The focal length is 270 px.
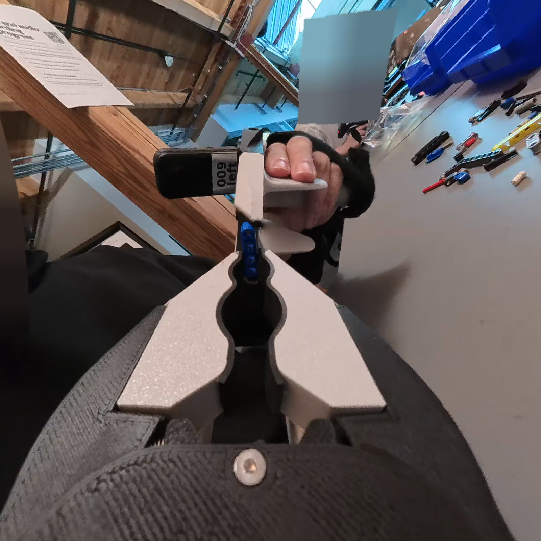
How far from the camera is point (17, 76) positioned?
793 millimetres

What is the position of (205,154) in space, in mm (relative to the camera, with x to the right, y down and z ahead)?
(-63, -109, 256)

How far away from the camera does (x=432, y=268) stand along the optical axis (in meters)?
0.242

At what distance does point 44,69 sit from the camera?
0.778 meters

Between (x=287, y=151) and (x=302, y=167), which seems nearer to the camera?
(x=302, y=167)

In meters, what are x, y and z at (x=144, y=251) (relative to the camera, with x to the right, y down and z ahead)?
(-0.206, -0.030, 0.427)

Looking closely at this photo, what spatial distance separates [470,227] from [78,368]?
0.370 meters

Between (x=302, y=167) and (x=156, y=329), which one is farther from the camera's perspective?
(x=302, y=167)

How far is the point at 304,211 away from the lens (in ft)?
0.794

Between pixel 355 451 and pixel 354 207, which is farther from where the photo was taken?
pixel 354 207

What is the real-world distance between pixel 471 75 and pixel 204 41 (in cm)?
529.9

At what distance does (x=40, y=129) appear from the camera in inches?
116.96

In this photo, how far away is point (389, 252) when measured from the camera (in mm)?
322

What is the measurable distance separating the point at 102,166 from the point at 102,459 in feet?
3.467

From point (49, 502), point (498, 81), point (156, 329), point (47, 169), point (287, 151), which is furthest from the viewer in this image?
point (47, 169)

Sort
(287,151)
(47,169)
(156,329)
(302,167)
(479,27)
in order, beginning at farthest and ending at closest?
1. (47,169)
2. (479,27)
3. (287,151)
4. (302,167)
5. (156,329)

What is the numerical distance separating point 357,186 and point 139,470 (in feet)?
0.792

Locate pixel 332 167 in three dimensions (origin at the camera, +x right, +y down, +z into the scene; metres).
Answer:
(0.050, -0.085, 0.233)

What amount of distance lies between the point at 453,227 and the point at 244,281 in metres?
0.219

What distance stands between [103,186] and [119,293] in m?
3.615

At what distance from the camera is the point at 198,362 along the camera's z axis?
0.236ft

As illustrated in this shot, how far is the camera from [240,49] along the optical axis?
4.531 meters

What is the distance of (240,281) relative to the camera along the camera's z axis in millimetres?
132
